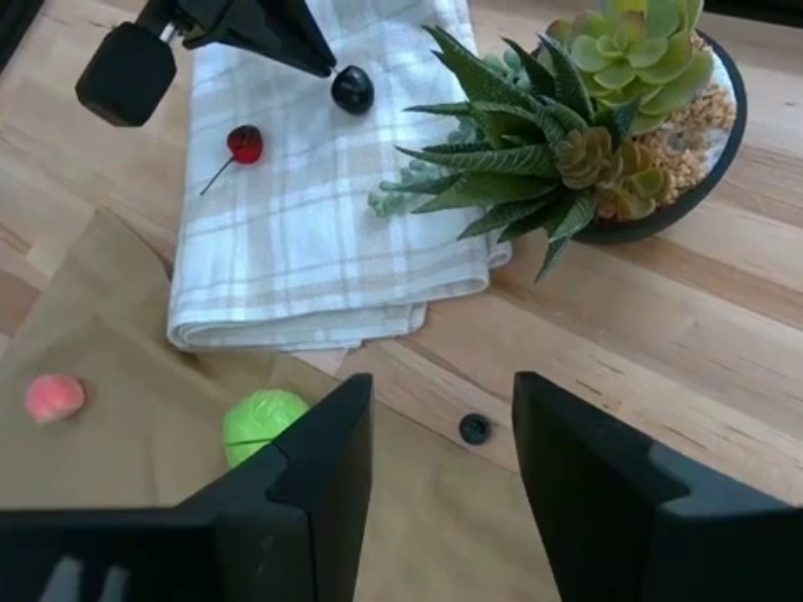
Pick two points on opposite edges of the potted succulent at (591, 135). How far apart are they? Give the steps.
Actual size ≈ 15.8 cm
Edge pixels: (408, 165), (745, 111)
Size in pixels = √((745 − 408)² + (165 − 111)²) = 341 px
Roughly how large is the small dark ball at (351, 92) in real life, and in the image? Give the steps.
Actual size ≈ 2.3 cm
Edge pixels: (342, 108), (365, 73)
Size in pixels = √((365 − 342)² + (108 − 73)²) = 42 px
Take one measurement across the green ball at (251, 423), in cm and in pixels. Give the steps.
Actual size ≈ 4.2 cm
Edge pixels: (225, 445), (290, 393)
Size in pixels = √((290 − 225)² + (445 − 393)²) = 83 px
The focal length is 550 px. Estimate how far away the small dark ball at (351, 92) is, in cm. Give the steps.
Depth = focal length × actual size / size in pixels = 550 × 2.3 / 42 = 30.1 cm
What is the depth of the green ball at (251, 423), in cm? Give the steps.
Depth = focal length × actual size / size in pixels = 550 × 4.2 / 83 = 27.8 cm
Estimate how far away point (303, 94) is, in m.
0.343
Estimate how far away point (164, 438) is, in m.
0.338
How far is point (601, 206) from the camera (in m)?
0.199
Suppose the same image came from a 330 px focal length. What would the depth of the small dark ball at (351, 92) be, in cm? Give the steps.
Depth = focal length × actual size / size in pixels = 330 × 2.3 / 42 = 18.1 cm
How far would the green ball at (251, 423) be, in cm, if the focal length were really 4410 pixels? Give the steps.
Depth = focal length × actual size / size in pixels = 4410 × 4.2 / 83 = 223.2 cm
